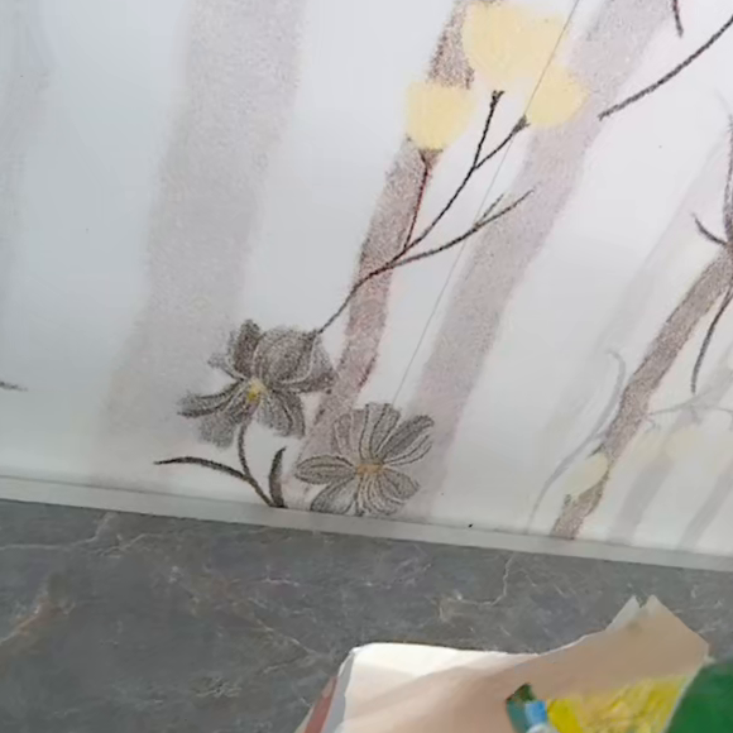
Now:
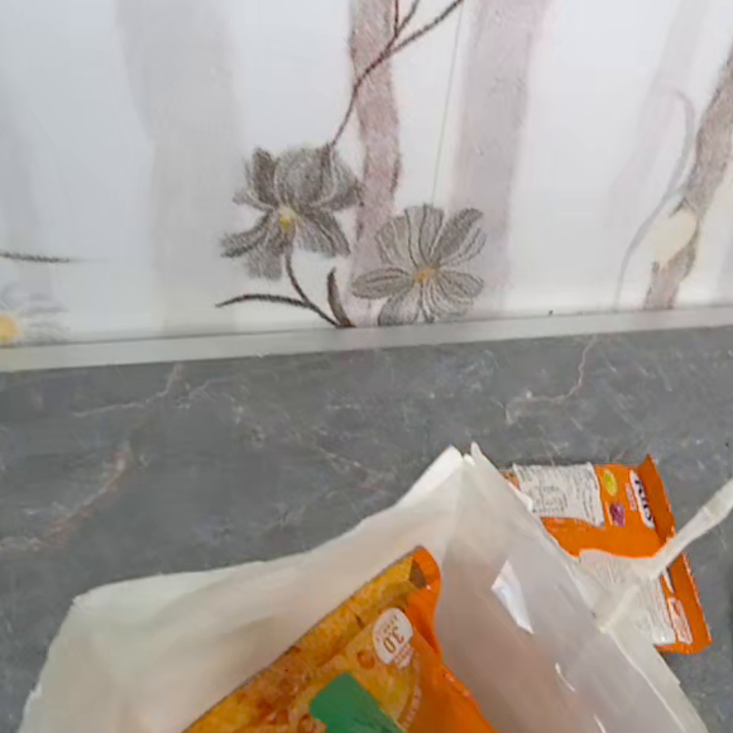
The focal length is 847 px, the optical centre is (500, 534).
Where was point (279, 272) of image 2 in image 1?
[230, 441]
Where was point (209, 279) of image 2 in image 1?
[156, 435]
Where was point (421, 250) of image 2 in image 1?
[370, 445]
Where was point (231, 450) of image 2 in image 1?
[163, 609]
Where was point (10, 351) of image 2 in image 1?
out of view
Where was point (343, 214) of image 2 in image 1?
[308, 397]
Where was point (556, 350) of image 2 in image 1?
[481, 559]
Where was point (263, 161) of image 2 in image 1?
[250, 333]
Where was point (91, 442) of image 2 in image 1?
[5, 579]
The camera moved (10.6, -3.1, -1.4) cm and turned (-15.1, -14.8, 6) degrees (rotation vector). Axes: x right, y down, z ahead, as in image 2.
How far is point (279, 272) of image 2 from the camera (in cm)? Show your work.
Match in image 1: (230, 441)
Lens distortion: small, but non-square pixels can throw off triangulation
Estimated depth ≈ 59.0 cm
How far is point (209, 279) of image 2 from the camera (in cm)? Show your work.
Match in image 1: (156, 435)
Lens distortion: small, but non-square pixels can throw off triangulation
Estimated depth ≈ 57.7 cm
